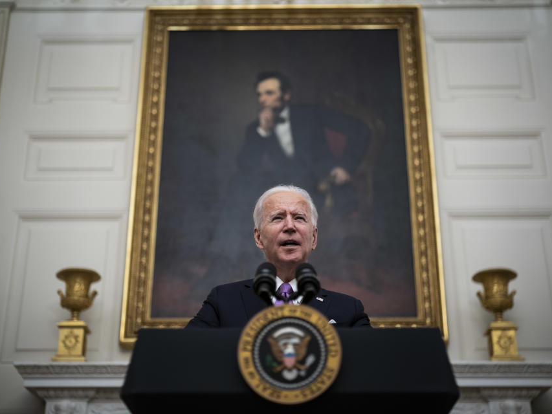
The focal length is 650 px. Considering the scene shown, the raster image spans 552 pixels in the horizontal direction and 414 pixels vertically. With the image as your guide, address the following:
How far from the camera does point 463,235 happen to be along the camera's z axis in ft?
17.3

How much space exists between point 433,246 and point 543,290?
91 centimetres

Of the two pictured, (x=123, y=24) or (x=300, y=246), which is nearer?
(x=300, y=246)

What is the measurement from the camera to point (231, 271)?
5.16m

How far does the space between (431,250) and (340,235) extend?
72cm

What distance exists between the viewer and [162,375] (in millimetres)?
1566

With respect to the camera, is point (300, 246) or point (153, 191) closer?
point (300, 246)

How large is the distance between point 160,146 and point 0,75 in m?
1.65

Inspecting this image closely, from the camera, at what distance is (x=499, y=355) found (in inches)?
181

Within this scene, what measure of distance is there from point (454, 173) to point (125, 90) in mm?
2961

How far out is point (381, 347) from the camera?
62.6 inches

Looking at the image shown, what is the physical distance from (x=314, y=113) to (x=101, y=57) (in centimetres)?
203

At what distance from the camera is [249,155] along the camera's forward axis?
5.53 meters

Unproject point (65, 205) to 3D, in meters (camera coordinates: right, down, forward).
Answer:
(-1.74, -0.01, 5.40)

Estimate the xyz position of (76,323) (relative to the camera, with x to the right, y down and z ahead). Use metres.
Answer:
(-1.42, 0.83, 4.67)

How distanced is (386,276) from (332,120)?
144 cm

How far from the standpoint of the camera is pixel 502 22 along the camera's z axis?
19.9ft

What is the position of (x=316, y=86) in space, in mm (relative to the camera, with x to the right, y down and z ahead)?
(355, -1067, 5779)

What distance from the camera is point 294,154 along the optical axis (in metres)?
5.52

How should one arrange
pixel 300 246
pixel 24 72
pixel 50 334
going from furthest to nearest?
pixel 24 72
pixel 50 334
pixel 300 246

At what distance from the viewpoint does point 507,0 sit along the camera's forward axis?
20.2 ft

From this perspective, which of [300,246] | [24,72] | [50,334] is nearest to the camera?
[300,246]
